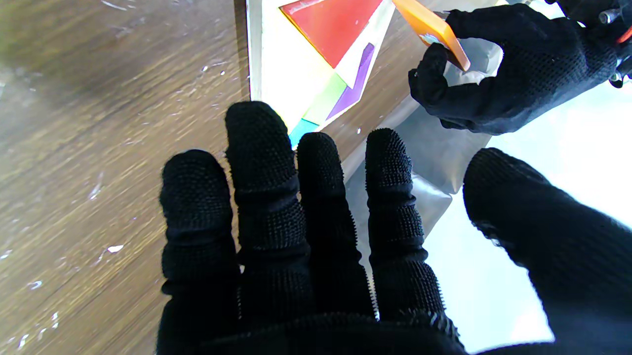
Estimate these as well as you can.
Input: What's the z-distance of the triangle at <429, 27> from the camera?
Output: Depth: 19.8 cm.
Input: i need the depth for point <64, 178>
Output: It's 12.0 cm away.
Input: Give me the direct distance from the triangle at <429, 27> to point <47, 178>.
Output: Around 24.1 cm, point to point.
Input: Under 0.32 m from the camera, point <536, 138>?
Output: Nope.
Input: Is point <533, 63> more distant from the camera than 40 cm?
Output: Nope.
